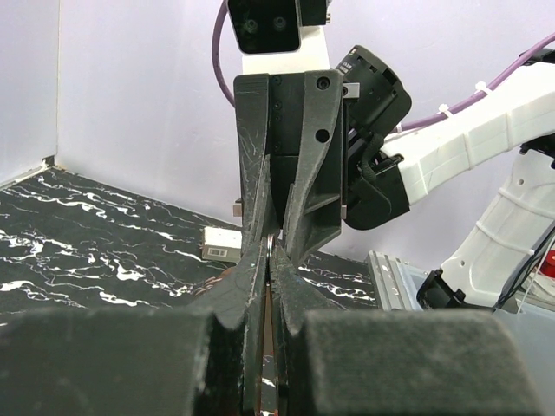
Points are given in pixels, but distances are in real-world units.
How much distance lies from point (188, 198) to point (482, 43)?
0.63 meters

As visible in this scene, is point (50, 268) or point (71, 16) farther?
point (71, 16)

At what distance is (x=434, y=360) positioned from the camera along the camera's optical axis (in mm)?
31

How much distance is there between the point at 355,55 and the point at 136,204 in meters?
0.54

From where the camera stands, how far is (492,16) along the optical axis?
1.823 ft

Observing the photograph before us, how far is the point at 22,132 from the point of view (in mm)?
651

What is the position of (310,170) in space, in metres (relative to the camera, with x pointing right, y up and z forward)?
(0.021, 0.021, 0.181)

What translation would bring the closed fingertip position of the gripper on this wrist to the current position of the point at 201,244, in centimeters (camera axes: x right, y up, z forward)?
(-12.1, -4.2, 45.5)

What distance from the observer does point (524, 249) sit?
399 millimetres

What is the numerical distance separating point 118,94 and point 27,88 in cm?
15.7

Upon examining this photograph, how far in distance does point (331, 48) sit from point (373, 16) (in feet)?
0.28

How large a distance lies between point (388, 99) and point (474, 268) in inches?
10.73

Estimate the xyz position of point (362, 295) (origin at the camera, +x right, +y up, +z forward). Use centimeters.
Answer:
(16.9, -15.7, 63.1)

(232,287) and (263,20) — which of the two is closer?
(232,287)

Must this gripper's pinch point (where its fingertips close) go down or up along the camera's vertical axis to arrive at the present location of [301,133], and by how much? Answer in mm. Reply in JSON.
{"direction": "up", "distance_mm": 66}

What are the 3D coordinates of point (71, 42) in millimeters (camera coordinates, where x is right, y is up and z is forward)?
(-390, 329, 657)

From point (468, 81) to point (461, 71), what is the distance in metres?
0.02

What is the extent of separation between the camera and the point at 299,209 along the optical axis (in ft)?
0.56

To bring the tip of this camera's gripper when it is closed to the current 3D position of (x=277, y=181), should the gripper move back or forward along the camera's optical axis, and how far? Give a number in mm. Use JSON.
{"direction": "forward", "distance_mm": 58}

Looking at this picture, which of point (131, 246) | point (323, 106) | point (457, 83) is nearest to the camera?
point (323, 106)

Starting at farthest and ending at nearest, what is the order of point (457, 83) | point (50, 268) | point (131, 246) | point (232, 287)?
1. point (457, 83)
2. point (131, 246)
3. point (50, 268)
4. point (232, 287)

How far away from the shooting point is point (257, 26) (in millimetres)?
200

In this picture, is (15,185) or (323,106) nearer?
(323,106)

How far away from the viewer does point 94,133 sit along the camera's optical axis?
2.403ft

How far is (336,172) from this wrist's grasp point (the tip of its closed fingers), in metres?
0.09

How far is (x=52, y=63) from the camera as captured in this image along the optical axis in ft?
2.19

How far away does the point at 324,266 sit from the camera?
26.86 inches
